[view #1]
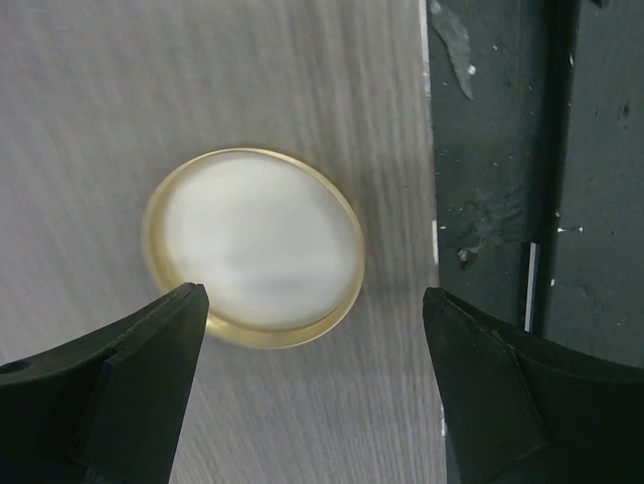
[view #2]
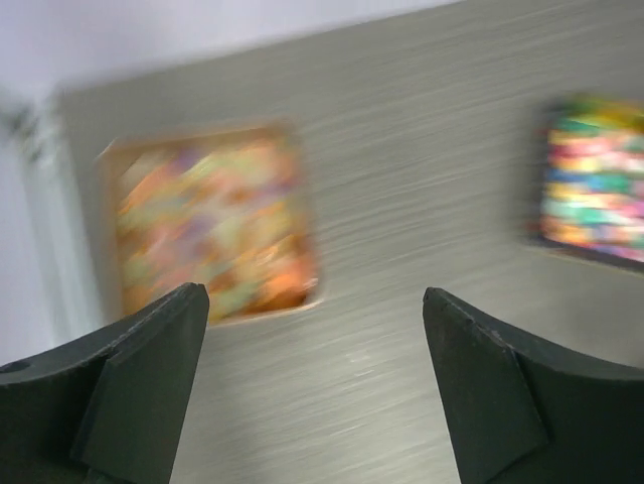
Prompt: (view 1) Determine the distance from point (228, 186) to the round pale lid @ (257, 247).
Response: About 2.7 cm.

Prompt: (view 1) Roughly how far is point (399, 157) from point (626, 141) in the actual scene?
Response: About 7.3 cm.

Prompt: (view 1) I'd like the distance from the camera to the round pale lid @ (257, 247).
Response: About 16.1 cm.

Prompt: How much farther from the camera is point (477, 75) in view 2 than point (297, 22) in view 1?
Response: 34.5 cm.

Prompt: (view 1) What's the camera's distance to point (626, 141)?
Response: About 12.7 cm.

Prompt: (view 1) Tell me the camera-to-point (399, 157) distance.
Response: About 13.9 cm.

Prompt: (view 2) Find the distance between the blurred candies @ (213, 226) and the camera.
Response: About 41.8 cm.

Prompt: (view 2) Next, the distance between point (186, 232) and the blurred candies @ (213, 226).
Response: About 2.8 cm.

